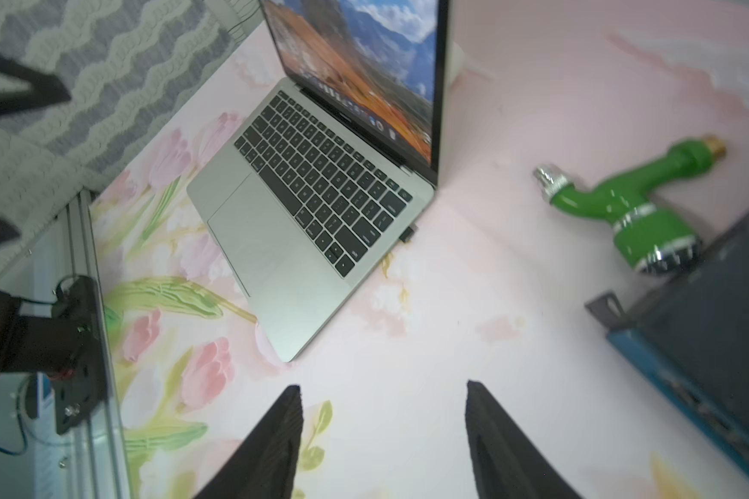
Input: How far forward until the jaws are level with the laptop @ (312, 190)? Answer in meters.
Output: roughly 0.257 m
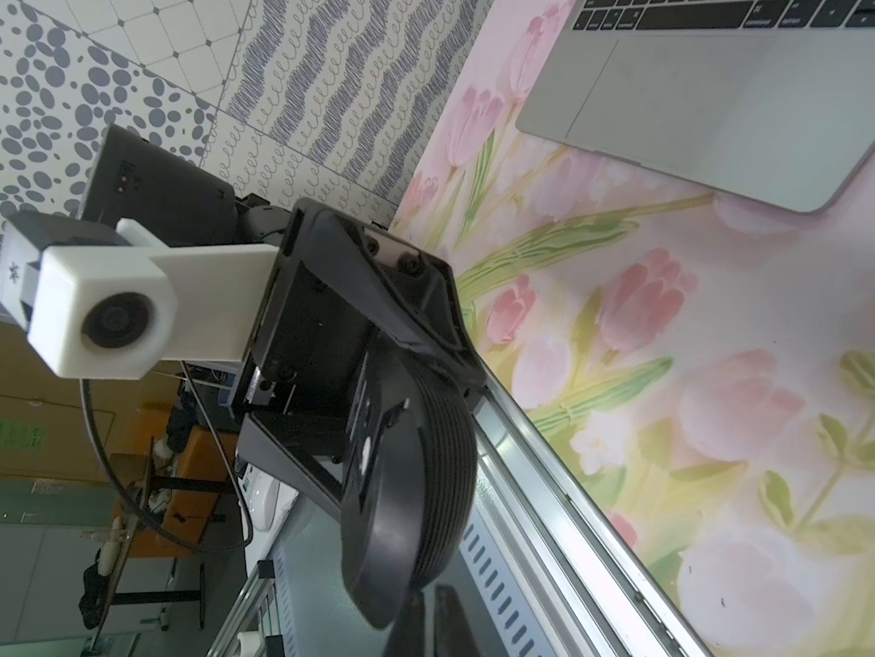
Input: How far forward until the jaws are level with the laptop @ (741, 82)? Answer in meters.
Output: roughly 0.276 m
